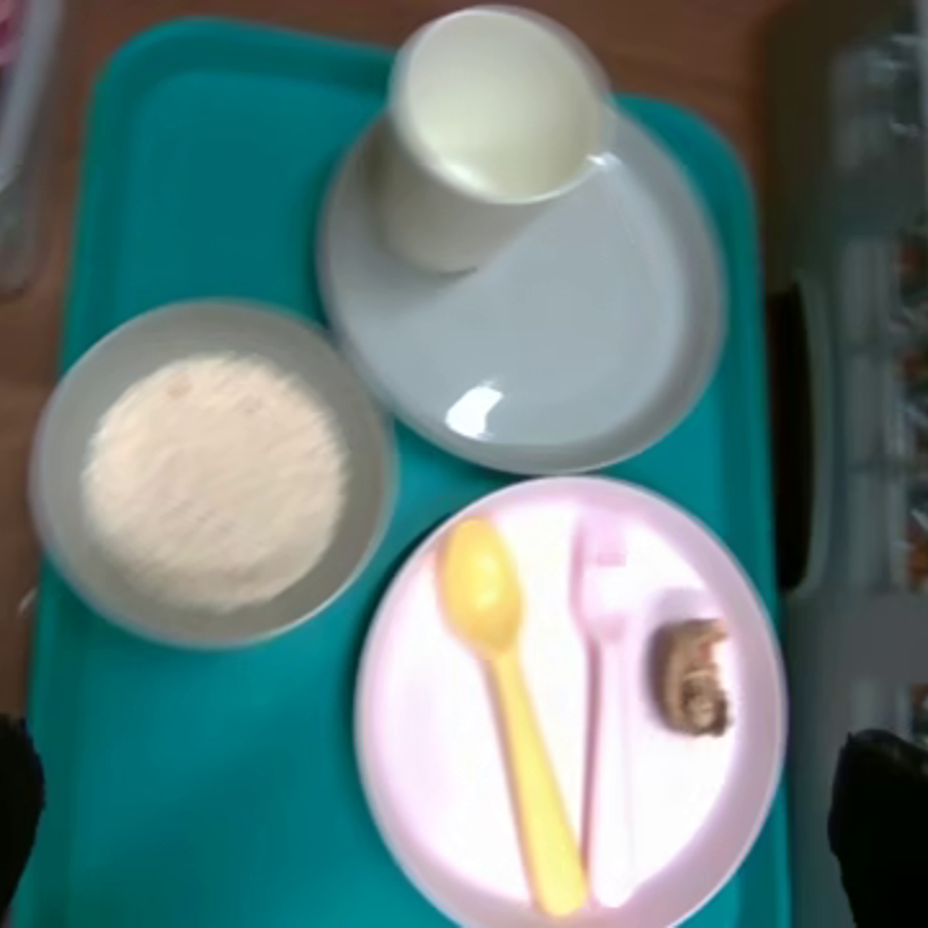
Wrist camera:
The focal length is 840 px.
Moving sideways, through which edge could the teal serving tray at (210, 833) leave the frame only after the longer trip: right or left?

Right

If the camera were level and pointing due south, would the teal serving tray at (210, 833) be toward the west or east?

East

